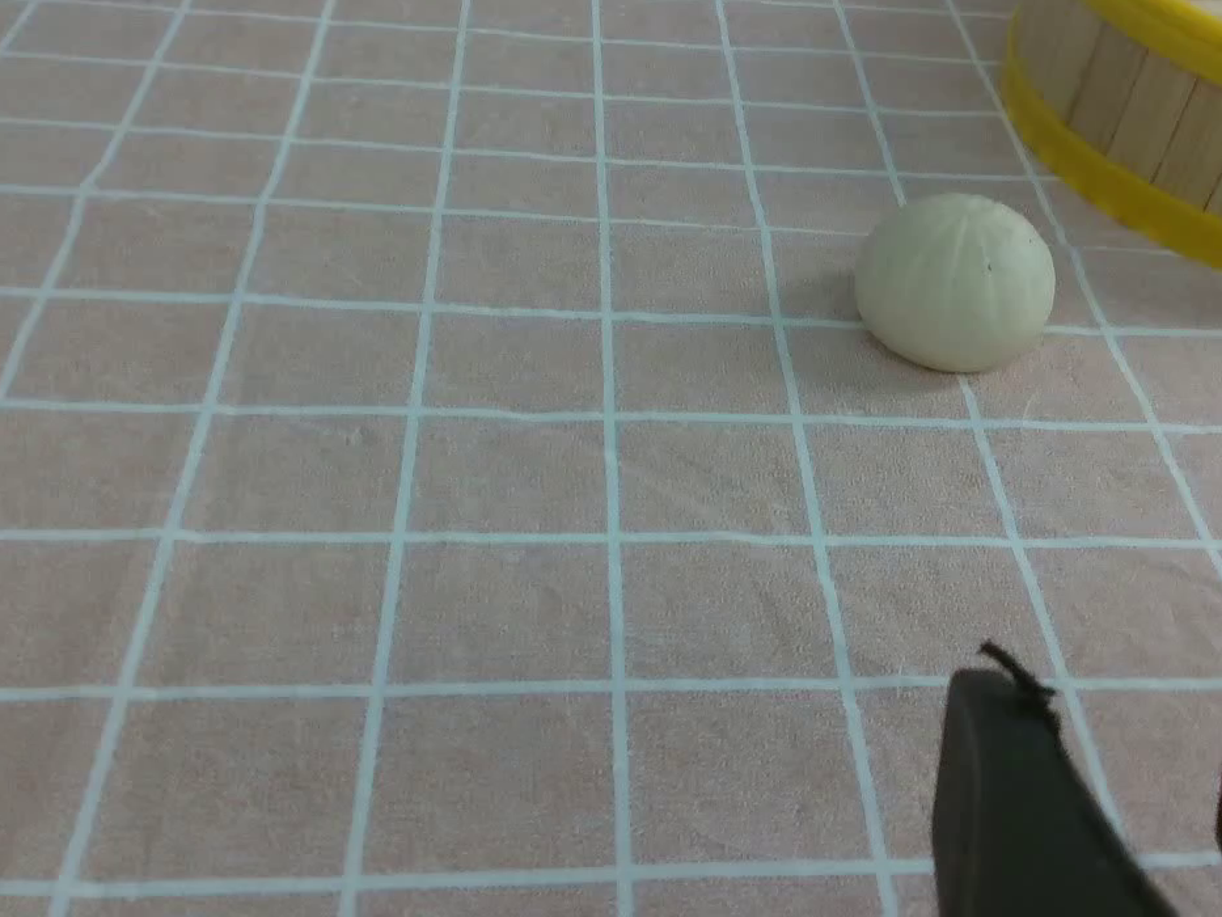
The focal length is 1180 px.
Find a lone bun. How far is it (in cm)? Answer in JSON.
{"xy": [956, 282], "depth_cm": 30.0}
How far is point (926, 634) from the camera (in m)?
0.255
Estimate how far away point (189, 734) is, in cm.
22.2
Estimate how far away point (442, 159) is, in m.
0.365
